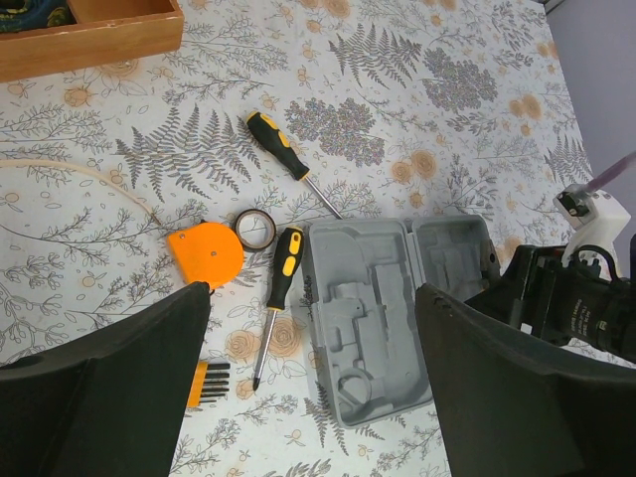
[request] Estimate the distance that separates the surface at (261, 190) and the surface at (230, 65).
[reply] 14.5 centimetres
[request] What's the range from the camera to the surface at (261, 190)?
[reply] 39.9 centimetres
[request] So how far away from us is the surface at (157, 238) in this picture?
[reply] 34.7 centimetres
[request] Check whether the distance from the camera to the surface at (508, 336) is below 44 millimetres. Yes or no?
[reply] no
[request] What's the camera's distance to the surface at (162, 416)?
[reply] 10.6 centimetres
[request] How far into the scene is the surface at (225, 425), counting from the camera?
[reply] 33.5 centimetres
